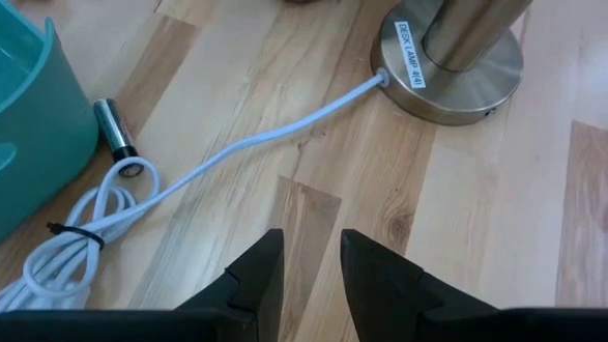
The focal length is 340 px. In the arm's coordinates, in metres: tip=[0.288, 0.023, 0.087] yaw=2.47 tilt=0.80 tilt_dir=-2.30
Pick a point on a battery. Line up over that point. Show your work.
Battery: pixel (114, 131)
Going straight down, the gripper lands at: (291, 290)
Error right in the image ≈ -0.103 m
Error up in the image ≈ 0.084 m
Image right, in the arm's axes = (cos(yaw), sin(yaw)) = (cos(2.47), sin(2.47)) = (-0.783, 0.622)
Image up, in the arm's axes = (-sin(yaw), cos(yaw)) = (-0.622, -0.783)
Move = error right × image right + error up × image up = -0.103 × (-0.783, 0.622) + 0.084 × (-0.622, -0.783) = (0.028, -0.130) m
Goal = tip + move = (0.288, 0.023) + (0.028, -0.130) = (0.316, -0.107) m
Length of the move = √(0.028² + (-0.130)²) = 0.133 m
Lined up already (within 0.02 m)? 0.133 ≥ 0.02, so no
